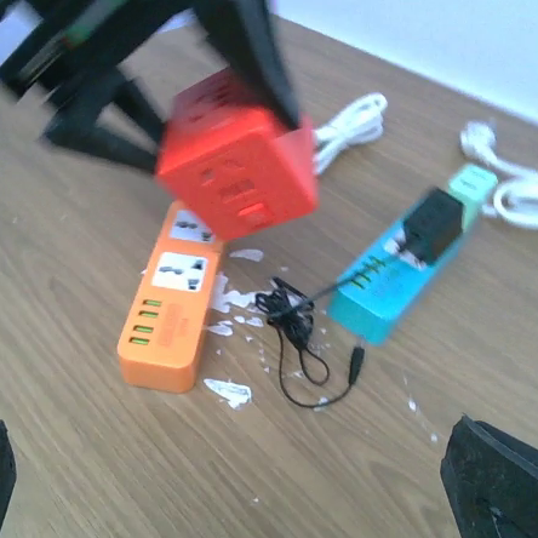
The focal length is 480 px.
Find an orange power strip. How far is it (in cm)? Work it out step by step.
Pixel: (161, 337)
Edge pixels: (138, 289), (208, 304)
Size in pixels = √((208 - 138)² + (304 - 289)²) = 72 px
Real size ≈ 4.9 cm
Depth = focal length × real size / size in pixels = 480 × 4.9 / 72 = 32.7 cm
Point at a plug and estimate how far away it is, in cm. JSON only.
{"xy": [434, 224], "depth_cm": 31.4}
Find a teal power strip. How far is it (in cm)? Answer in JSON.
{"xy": [368, 304], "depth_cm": 32.6}
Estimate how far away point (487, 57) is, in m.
0.59
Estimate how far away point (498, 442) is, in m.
0.08
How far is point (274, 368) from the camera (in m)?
0.33
